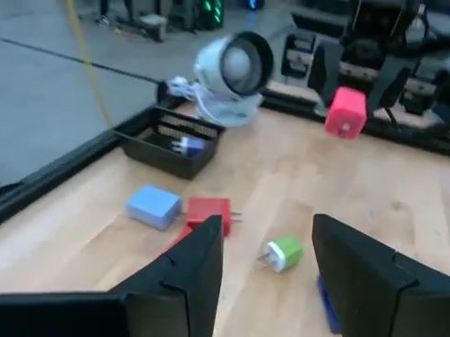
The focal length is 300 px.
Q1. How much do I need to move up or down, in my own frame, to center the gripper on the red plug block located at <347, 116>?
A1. Up: 0.6 cm.

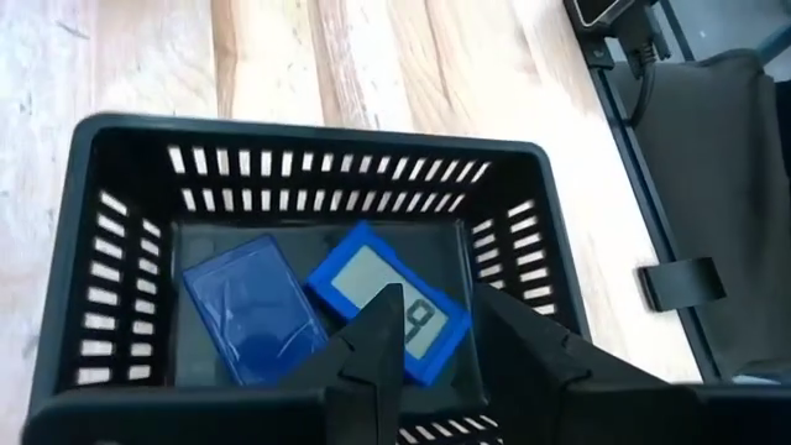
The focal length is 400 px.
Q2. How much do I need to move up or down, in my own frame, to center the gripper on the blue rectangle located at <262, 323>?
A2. Down: 2.4 cm.

